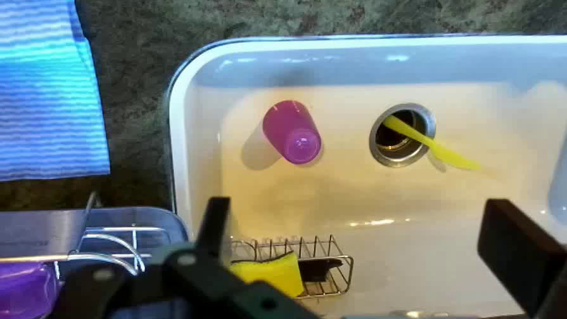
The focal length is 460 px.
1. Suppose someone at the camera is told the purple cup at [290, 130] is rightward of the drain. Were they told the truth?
no
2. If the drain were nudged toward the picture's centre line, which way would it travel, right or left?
left
